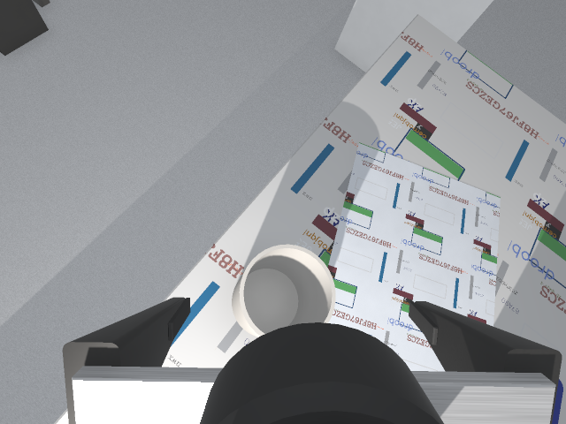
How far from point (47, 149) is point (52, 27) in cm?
52.2

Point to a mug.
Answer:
(283, 291)

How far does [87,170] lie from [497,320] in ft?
3.880

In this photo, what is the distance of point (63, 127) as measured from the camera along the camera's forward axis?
3.665 ft

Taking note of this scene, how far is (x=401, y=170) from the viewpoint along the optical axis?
1.382ft

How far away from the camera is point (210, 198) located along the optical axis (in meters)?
1.143

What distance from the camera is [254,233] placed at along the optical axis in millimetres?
356

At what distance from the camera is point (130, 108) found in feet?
3.903

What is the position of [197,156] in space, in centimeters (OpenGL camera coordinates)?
(-31.3, 20.2, -118.3)

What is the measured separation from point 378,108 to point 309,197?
17.4cm

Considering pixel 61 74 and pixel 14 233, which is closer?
pixel 14 233

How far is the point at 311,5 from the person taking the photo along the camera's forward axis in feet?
5.055

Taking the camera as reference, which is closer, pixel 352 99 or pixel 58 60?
pixel 352 99

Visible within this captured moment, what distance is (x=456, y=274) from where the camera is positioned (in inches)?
15.34

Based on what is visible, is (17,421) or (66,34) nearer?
(17,421)

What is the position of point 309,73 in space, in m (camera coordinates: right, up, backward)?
(0.114, 0.604, -1.408)

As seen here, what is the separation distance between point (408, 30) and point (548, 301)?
434mm

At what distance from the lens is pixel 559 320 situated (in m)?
0.399
